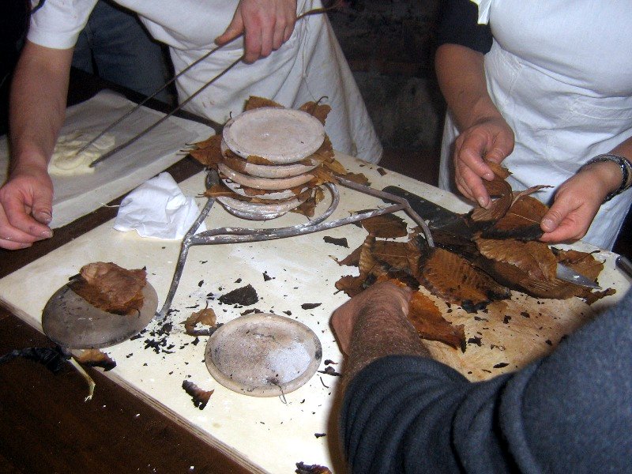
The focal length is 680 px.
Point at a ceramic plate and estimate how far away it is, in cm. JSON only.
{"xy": [92, 321], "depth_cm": 98.7}
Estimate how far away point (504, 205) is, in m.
1.07
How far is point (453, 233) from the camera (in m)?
1.13
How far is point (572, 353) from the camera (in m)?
0.57
